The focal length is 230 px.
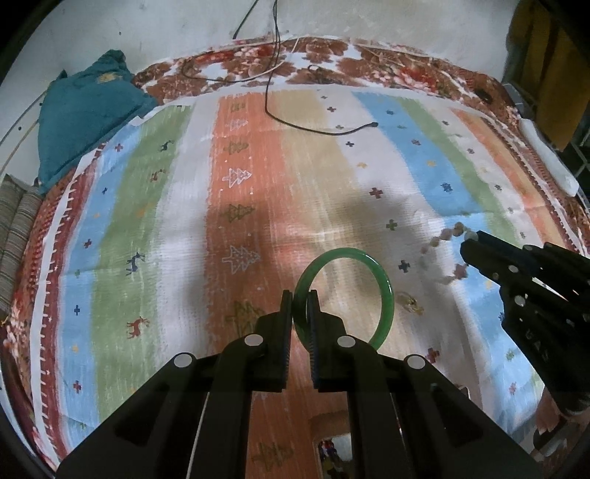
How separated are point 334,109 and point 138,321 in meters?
0.491

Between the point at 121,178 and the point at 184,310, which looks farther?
the point at 121,178

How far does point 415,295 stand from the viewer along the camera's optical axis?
0.234m

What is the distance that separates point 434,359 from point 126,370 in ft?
1.153

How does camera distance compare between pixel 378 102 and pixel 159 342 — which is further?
pixel 378 102

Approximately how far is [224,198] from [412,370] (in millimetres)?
283

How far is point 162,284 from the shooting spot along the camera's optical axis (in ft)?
0.739

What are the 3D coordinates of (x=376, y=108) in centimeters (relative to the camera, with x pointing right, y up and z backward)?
(17.5, 30.2, -42.4)

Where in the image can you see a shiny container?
(333,457)

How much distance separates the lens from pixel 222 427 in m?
0.040

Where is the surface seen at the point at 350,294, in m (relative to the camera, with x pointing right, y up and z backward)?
(0.056, -0.056, -0.235)

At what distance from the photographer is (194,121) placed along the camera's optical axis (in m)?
0.377

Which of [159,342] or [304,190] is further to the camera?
[304,190]

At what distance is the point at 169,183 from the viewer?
0.298m

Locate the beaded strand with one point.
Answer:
[448,235]

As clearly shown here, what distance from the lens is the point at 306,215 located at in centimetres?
28.0

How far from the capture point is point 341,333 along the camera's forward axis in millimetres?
87

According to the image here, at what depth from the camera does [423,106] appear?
470 millimetres

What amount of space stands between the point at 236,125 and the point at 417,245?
36.0 centimetres
